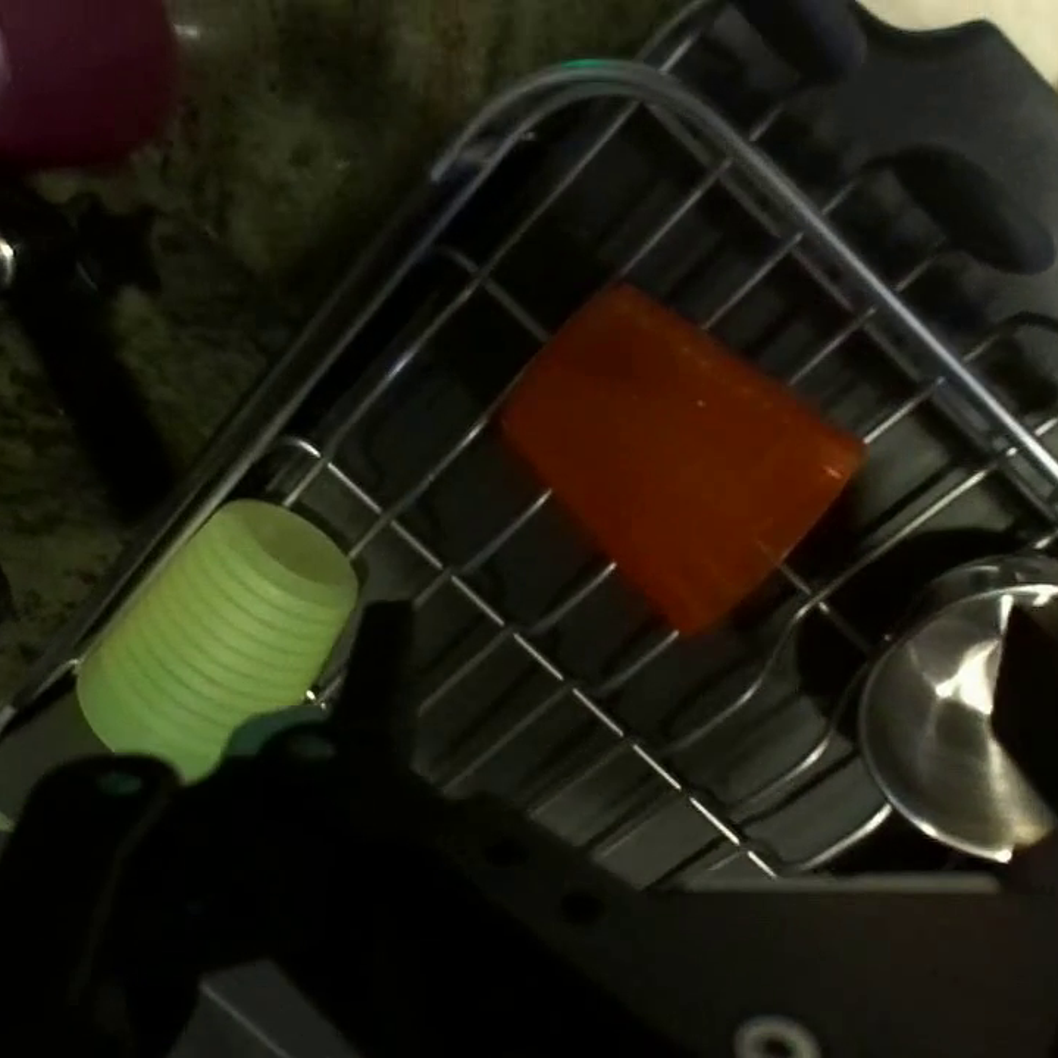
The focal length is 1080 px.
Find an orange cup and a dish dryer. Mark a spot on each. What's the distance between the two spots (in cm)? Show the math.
Orange cup: at (682, 456), depth: about 29.3 cm
Dish dryer: at (450, 516), depth: about 39.9 cm
Difference in the image plane: about 6.9 cm
Depth difference = 39.9 - 29.3 = 10.6 cm
Distance = sqrt(difference in the image plane^2 + depth difference^2) = sqrt(6.9^2 + 10.6^2) = 12.6 cm
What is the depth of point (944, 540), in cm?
36.7
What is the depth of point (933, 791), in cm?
33.1
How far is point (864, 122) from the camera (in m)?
0.33
